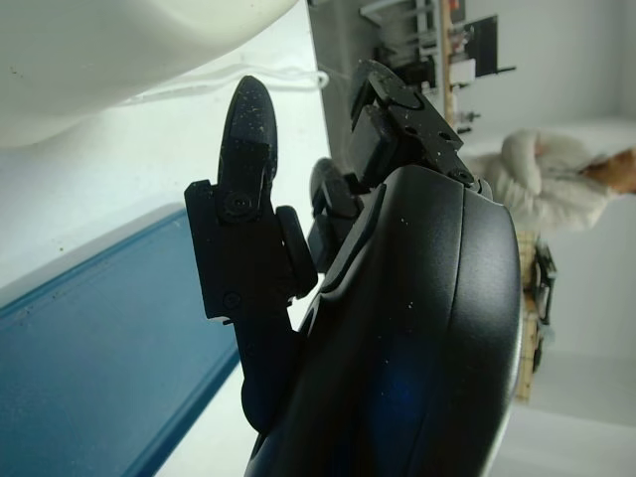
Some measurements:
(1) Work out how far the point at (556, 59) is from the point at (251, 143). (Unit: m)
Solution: Estimated: 4.853 meters.
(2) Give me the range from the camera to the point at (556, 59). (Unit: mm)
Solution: That's 3400 millimeters.
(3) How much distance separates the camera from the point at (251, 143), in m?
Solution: Somewhere near 0.085 meters.
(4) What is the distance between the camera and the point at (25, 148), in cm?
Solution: Close to 16.8 centimeters.
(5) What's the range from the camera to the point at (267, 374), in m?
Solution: The depth is 0.072 meters.
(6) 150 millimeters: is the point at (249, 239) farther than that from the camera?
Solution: no
